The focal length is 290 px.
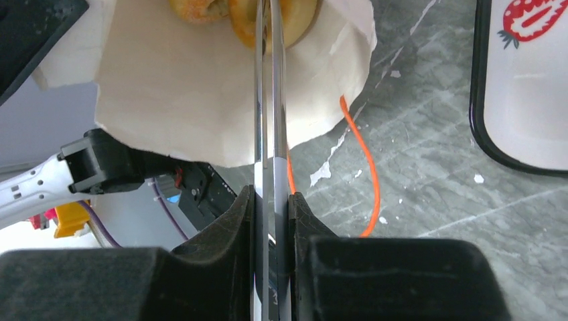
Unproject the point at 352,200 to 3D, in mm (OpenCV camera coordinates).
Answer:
(68, 45, 311)

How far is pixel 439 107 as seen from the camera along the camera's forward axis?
0.243 m

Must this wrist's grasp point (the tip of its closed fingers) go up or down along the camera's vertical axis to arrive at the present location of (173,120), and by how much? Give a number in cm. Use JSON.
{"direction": "up", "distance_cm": 5.0}

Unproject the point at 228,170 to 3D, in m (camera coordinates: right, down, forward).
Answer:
(-0.088, 0.016, 0.426)

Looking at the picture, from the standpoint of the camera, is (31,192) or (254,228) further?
(31,192)

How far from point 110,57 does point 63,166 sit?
0.824 ft

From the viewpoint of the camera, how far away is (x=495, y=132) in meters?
0.213

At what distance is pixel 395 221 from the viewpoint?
0.285 meters

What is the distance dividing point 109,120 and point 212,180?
263 millimetres

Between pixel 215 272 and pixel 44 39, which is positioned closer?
pixel 215 272

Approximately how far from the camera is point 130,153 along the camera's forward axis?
0.412 metres

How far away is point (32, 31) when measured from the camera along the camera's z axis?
157 millimetres

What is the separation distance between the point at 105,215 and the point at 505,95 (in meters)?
0.885

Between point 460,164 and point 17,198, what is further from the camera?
point 17,198

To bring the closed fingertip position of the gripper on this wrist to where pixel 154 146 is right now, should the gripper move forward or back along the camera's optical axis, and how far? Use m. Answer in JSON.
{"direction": "forward", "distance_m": 0.069}

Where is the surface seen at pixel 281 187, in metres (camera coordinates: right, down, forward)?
(-0.003, 0.012, 0.126)

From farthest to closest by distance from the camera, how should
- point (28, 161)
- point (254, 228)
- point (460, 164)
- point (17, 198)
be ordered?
point (28, 161)
point (17, 198)
point (460, 164)
point (254, 228)

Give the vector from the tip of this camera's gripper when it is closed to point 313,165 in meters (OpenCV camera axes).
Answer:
(0.033, -0.011, 0.185)

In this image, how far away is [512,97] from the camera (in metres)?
0.208

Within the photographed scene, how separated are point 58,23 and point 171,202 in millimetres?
420

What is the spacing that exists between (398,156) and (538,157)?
0.101m

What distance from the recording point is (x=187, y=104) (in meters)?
0.245

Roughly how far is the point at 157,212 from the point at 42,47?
18.35 inches

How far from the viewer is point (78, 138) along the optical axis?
2.287ft

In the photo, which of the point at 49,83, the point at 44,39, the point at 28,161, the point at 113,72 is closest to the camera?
the point at 44,39

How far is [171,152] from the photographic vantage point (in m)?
0.227

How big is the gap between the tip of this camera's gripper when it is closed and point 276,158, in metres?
0.026
